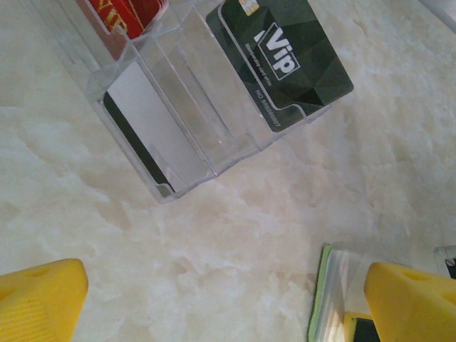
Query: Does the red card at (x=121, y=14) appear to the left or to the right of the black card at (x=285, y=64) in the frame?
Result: Left
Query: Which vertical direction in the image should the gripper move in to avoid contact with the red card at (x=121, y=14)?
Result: Down
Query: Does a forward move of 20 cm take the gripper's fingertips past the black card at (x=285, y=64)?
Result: Yep
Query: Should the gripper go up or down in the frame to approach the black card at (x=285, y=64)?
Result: Up
